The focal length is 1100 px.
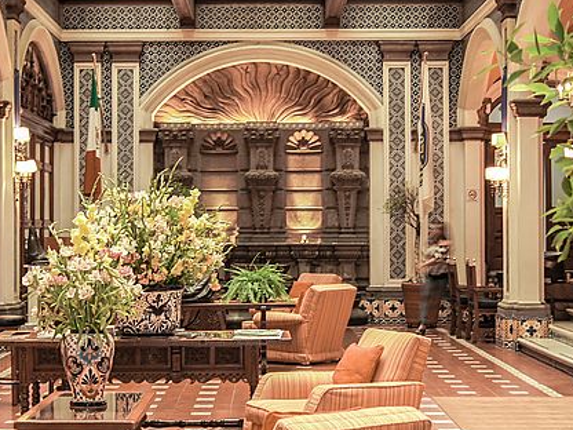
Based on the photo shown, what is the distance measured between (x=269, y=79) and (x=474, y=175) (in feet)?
11.2

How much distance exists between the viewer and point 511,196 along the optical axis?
13.1 metres

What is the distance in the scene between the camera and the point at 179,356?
699cm

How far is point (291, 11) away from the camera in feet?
53.5

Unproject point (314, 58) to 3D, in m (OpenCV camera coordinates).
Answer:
(0.42, -2.31, 16.37)

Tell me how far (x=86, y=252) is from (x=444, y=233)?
33.9 feet

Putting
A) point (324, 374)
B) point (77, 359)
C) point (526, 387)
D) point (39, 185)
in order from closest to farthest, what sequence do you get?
point (77, 359) < point (324, 374) < point (526, 387) < point (39, 185)

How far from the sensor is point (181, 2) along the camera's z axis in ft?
48.7

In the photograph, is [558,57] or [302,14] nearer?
[558,57]

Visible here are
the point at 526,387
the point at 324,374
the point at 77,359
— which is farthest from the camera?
the point at 526,387

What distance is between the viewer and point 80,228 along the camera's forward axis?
6.95m

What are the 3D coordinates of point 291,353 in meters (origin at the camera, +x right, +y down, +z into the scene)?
(0.04, 1.18, 9.44)

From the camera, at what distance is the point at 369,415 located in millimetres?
3504

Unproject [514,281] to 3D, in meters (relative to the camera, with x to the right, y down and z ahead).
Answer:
(2.76, 0.81, 13.42)

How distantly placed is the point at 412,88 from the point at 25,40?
5726 millimetres

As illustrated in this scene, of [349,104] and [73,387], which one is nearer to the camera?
[73,387]

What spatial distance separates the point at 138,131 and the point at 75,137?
0.98m

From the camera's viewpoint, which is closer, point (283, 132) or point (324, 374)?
point (324, 374)

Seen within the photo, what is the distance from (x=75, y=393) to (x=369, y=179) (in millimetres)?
11487

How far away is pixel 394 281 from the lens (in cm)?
1638

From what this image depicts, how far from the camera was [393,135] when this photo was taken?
16.5 m

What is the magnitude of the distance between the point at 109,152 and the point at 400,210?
14.4 feet

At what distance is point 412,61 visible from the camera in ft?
53.9
